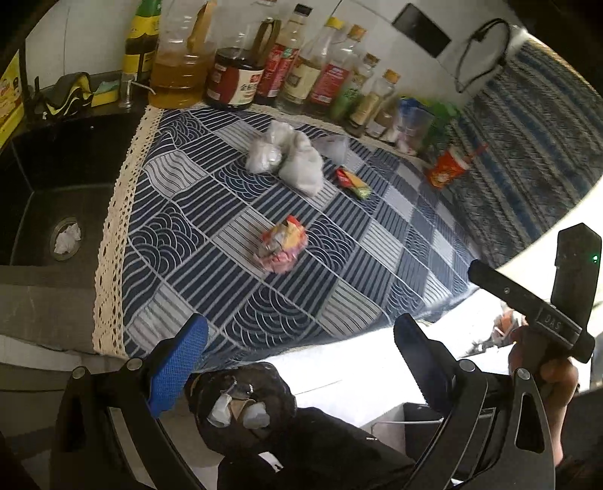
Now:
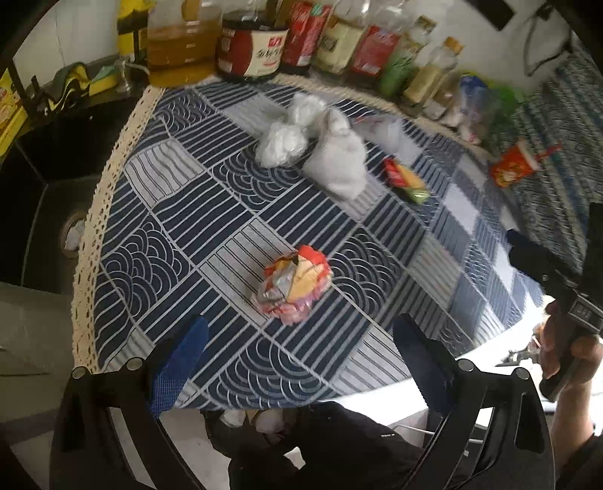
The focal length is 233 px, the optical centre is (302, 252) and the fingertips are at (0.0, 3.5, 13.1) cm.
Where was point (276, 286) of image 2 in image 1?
[275, 239]
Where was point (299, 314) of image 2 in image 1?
[288, 264]
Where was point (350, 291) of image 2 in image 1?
[319, 256]
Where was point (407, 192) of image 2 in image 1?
[354, 190]
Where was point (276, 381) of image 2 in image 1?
[276, 318]
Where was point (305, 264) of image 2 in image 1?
[292, 225]
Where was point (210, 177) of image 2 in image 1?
[213, 179]
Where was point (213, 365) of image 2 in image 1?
[227, 309]
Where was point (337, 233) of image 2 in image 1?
[306, 217]
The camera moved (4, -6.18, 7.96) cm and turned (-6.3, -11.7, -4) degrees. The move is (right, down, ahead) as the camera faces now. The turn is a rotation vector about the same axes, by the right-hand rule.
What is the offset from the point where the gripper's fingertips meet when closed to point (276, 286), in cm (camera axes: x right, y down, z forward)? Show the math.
Match in image 1: (275, 239)
Lens distortion: small
Without the rotation = (275, 239) rotated by (6.3, 11.7, 4) degrees = (325, 213)
Parallax in y = 213 - 286 = -73 px
Pixels from centre = 213 - 252 = -39 px
Depth = (focal length * move down - pixels from centre * move ahead) / parallax = (233 * (-6.18) - (-39) * 7.96) / (-73) = (-1439.94 - (-310.44)) / (-73) = -1129.5 / (-73) = 15.5 cm
Right of the camera = (x - centre x) * depth / focal length = (276 - 302) * 15.5 / 233 = -1.7 cm
Down from the camera = (y - centre y) * depth / focal length = (286 - 252) * 15.5 / 233 = 2.3 cm
From the fingertips = (right, down, depth) - fingertips = (-1.7, 2.3, 15.5) - (0.0, 3.5, 13.1) = (-1.7, -1.2, 2.4) cm
Would closing now pinch that exact spot? no
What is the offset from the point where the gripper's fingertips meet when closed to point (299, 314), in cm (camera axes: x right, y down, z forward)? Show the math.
Match in image 1: (288, 264)
Lens distortion: small
Without the rotation = (288, 264) rotated by (6.3, 11.7, 4) degrees = (336, 239)
Parallax in y = 239 - 314 = -75 px
Pixels from centre = 239 - 252 = -13 px
Depth = (focal length * move down - pixels from centre * move ahead) / parallax = (233 * (-6.18) - (-13) * 7.96) / (-75) = (-1439.94 - (-103.48)) / (-75) = -1336.46 / (-75) = 17.8 cm
Right of the camera ~ -0.3 cm
Down from the camera ~ 4.9 cm
From the fingertips = (right, down, depth) - fingertips = (-0.3, 4.9, 17.8) - (0.0, 3.5, 13.1) = (-0.3, 1.4, 4.7) cm
Would closing now pinch that exact spot? no
